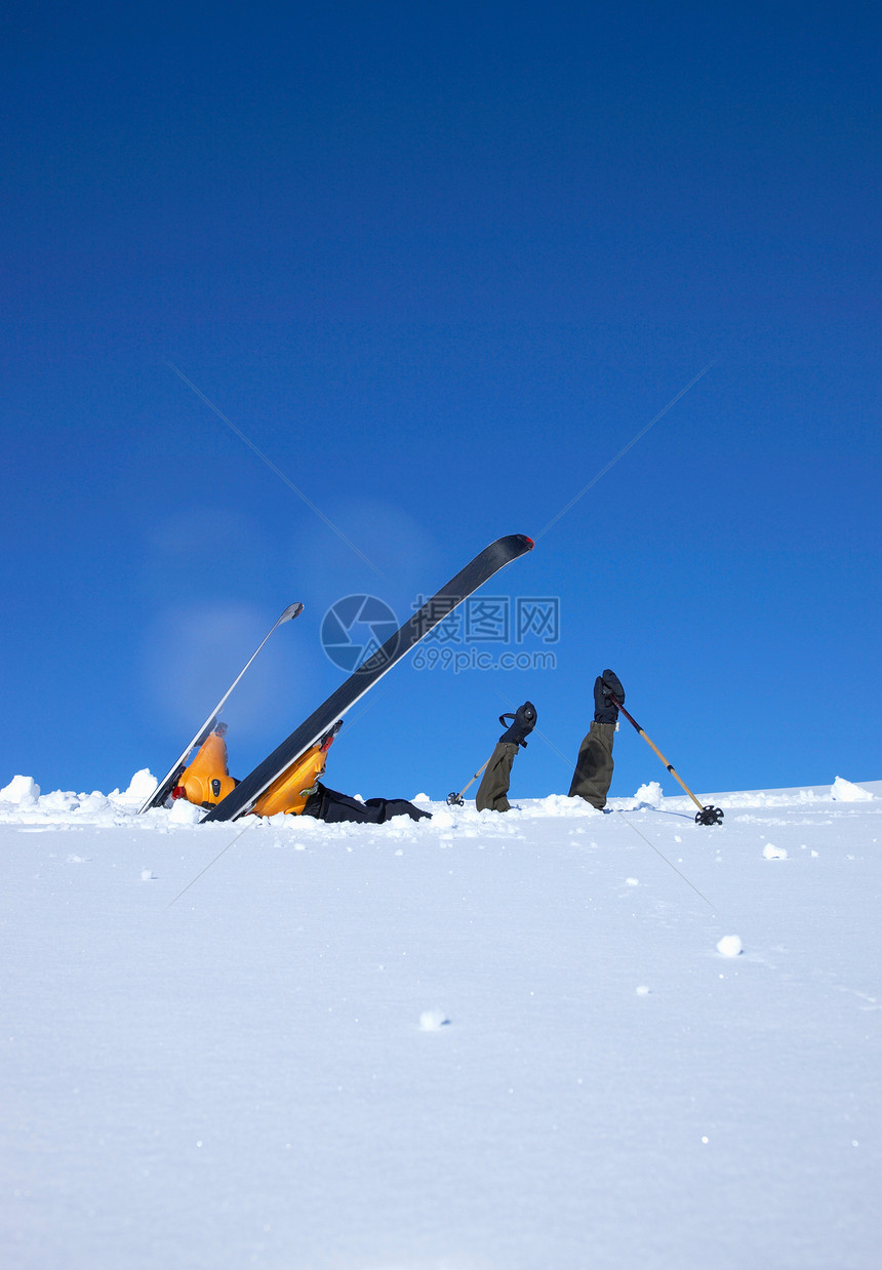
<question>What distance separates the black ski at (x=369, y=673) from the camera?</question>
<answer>136.5 in</answer>
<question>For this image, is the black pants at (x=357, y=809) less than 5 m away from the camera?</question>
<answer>yes</answer>
